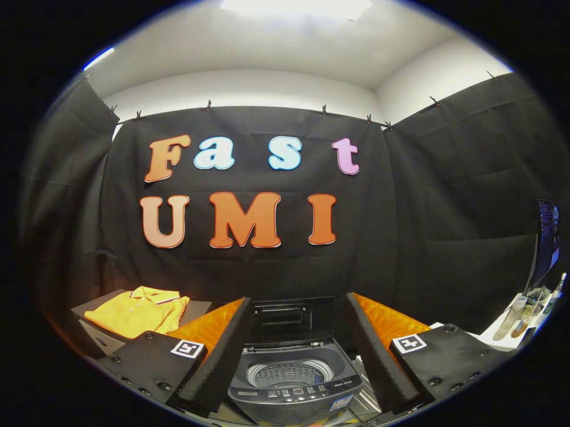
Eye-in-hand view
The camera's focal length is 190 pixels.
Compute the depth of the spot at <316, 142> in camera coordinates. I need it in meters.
around 1.140 meters

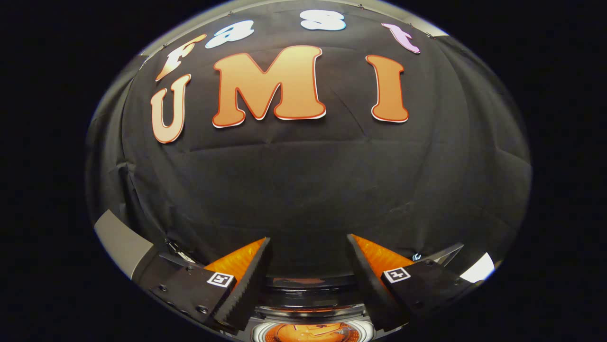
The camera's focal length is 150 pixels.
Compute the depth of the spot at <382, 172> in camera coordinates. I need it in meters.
around 0.517 meters

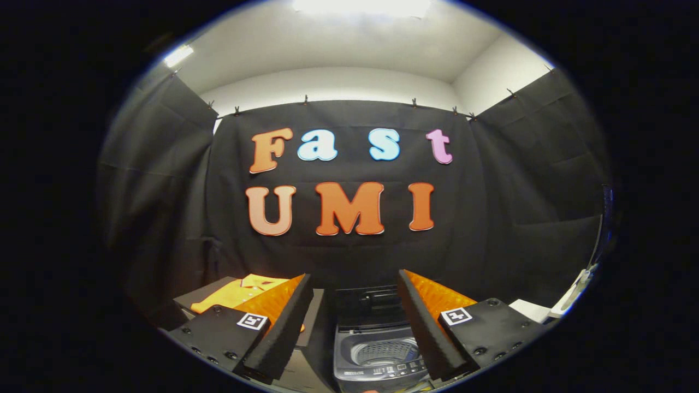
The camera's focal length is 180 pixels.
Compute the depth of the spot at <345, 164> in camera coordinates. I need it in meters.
around 1.018 meters

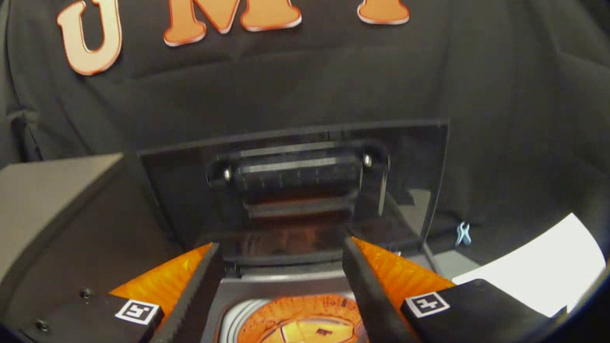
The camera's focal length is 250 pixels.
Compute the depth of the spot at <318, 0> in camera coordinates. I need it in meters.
around 0.511 meters

